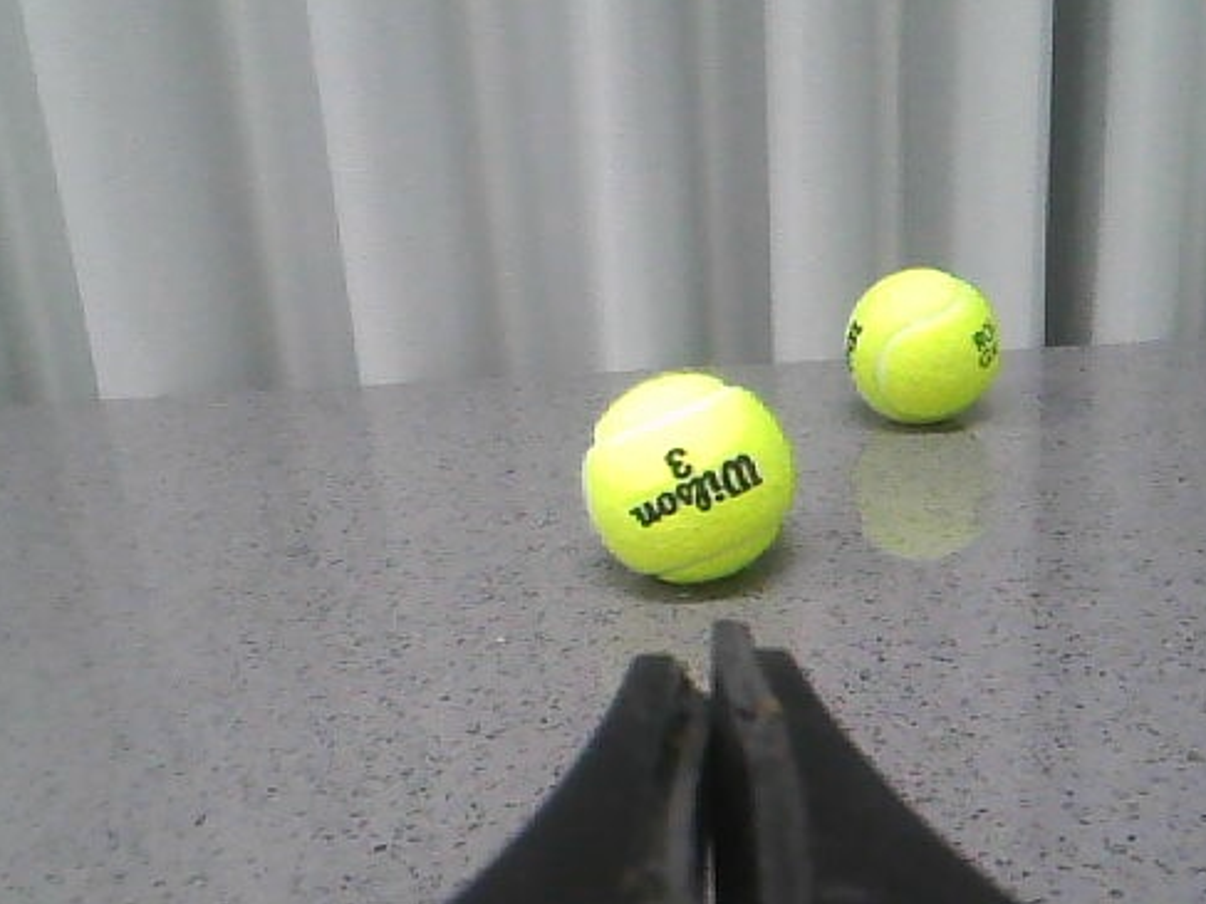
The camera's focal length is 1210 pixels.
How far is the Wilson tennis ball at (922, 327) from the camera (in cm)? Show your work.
Actual size ≈ 6.7 cm
Edges: (922, 268), (922, 422)
Size in pixels = 422 - 268 = 154 px
Depth = focal length * actual size / size in pixels = 1210 * 6.7 / 154 = 52.6 cm
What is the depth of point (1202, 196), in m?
0.661
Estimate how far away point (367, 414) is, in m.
0.620
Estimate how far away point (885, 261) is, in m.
0.673
